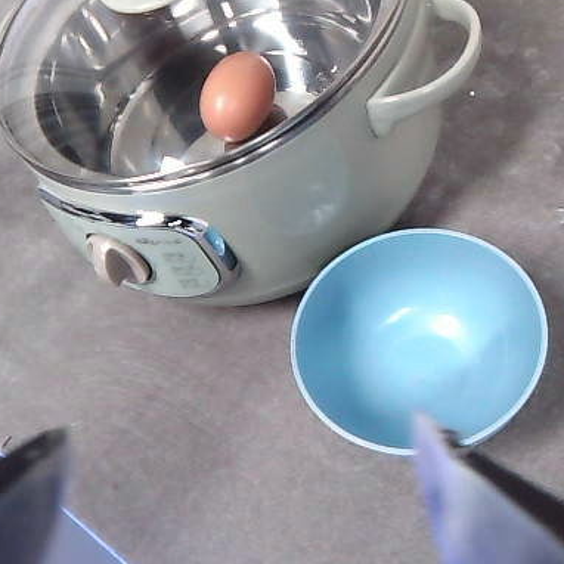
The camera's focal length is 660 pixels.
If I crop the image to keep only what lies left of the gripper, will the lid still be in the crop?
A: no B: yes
B
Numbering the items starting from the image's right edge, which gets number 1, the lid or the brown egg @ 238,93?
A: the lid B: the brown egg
B
